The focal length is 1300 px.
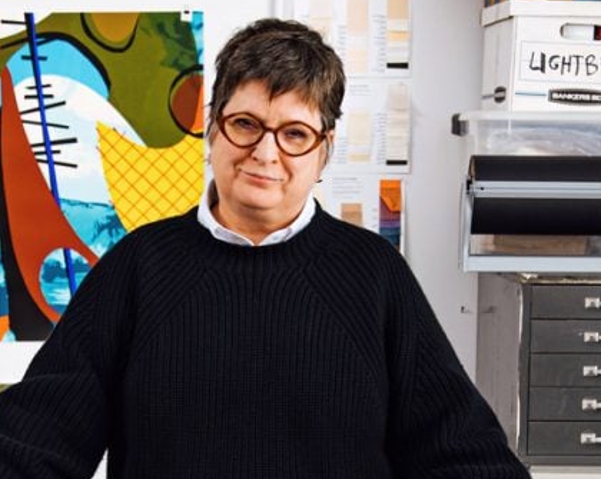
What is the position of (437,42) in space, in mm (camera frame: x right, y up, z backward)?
(326, 472, -3089)

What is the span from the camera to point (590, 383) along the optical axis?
271 cm

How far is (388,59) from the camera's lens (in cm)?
308

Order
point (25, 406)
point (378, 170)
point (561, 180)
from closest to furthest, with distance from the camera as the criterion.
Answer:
point (25, 406), point (561, 180), point (378, 170)

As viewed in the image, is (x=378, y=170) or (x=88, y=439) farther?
(x=378, y=170)

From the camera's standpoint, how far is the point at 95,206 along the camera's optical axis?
122 inches

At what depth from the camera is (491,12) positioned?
9.62 ft

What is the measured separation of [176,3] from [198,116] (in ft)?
0.90

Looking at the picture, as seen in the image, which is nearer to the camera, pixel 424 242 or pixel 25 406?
pixel 25 406

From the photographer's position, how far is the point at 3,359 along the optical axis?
311 cm

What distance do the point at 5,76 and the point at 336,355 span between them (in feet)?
5.28

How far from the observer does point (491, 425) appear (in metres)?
1.75

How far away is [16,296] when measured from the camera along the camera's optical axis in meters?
3.09

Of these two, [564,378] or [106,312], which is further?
[564,378]

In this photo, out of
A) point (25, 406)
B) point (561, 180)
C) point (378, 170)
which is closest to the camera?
point (25, 406)

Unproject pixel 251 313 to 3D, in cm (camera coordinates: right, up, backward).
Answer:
(-7, -10, -175)

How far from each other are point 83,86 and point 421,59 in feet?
2.65

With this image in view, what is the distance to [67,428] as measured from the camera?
1713 millimetres

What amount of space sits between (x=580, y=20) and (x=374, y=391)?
1.27 m

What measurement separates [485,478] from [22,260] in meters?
1.69

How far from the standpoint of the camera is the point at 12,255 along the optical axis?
3084 millimetres

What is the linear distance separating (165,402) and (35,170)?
1.48m

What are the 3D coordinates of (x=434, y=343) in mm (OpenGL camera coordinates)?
(185, -145, -1812)
